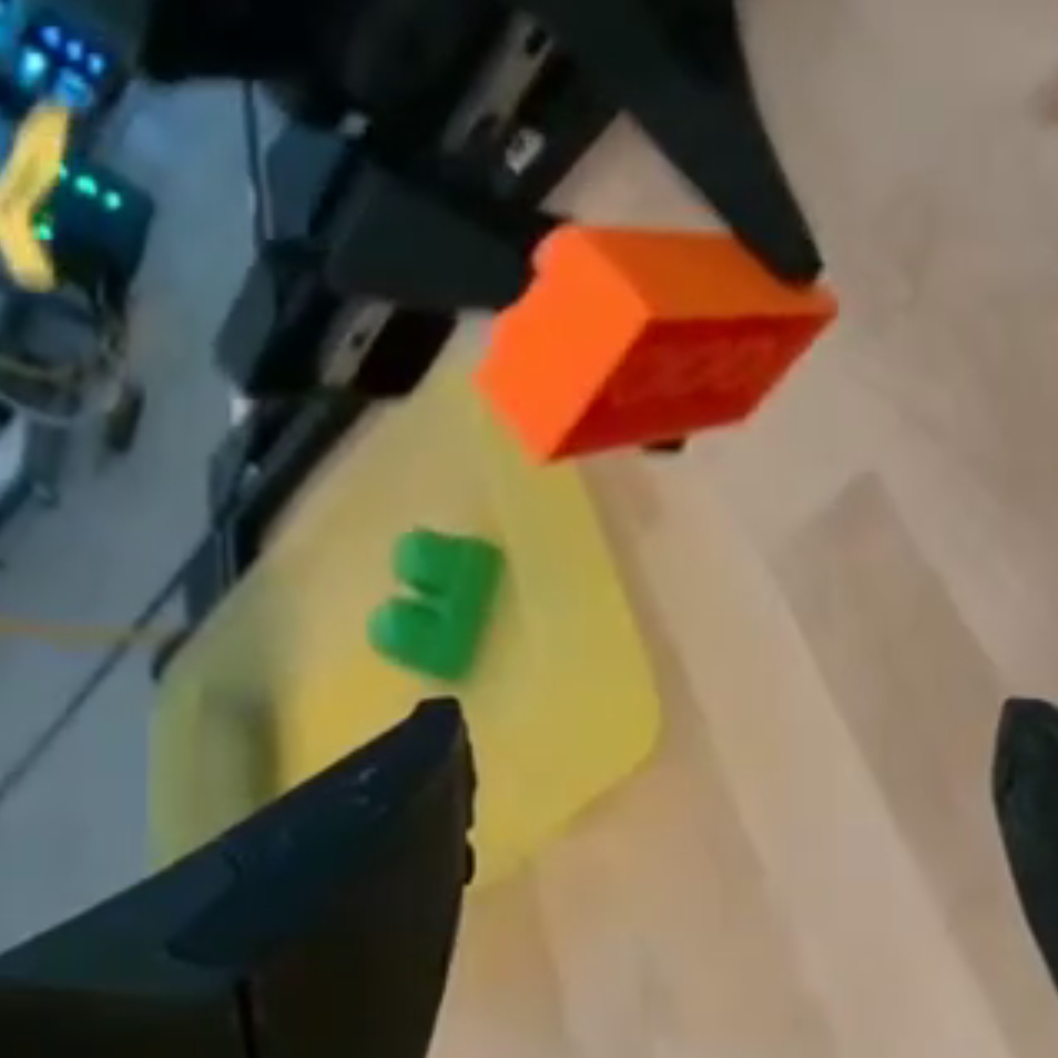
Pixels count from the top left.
Q1. how wide would u say the held brick is
Measure in cm. No need to be exact. Leave out the unit.
A1. 3

